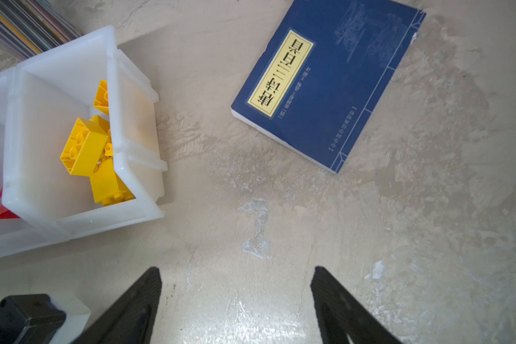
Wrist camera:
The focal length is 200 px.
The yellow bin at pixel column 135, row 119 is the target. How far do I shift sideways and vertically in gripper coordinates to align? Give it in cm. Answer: left 10.1 centimeters; up 4.1 centimeters
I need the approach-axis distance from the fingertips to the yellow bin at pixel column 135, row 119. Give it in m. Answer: about 0.139 meters
